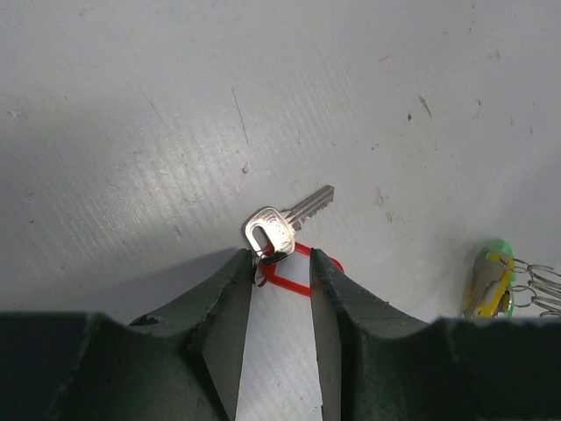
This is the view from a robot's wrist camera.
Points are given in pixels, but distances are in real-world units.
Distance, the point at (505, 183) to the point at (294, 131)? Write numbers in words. One hundred eighty-five millimetres.
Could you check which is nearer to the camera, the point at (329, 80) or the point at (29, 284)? The point at (29, 284).
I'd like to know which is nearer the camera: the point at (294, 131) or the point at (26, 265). The point at (26, 265).
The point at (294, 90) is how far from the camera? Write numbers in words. One hundred sixty millimetres.
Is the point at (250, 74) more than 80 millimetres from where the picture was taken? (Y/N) Y.
